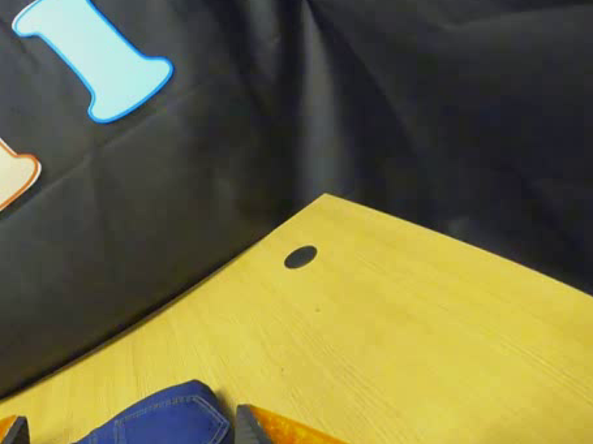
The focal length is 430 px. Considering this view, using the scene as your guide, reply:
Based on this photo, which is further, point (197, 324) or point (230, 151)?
point (230, 151)

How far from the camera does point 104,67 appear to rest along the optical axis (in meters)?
0.624

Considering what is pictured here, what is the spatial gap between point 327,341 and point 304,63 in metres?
0.616

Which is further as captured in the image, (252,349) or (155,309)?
(155,309)

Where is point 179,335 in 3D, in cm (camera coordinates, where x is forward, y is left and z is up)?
(62.3, 17.7, -20.4)

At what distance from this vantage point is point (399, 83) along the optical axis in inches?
34.03

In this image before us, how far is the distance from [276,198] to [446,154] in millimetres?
431

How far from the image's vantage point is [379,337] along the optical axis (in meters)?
0.452

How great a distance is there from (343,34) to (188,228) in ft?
1.894

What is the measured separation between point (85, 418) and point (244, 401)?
266 mm

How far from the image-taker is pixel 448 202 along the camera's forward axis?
3.282 feet

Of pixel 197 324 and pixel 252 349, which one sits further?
pixel 197 324

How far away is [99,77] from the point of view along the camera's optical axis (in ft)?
2.038

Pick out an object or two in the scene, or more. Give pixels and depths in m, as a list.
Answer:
- tabletop [299, 258]: 0.682 m
- table [464, 348]: 0.382 m

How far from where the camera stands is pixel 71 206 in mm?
611

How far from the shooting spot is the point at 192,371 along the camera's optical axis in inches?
20.89

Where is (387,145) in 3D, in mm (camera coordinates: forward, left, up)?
(924, -215, 189)

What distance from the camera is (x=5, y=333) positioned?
58.7cm
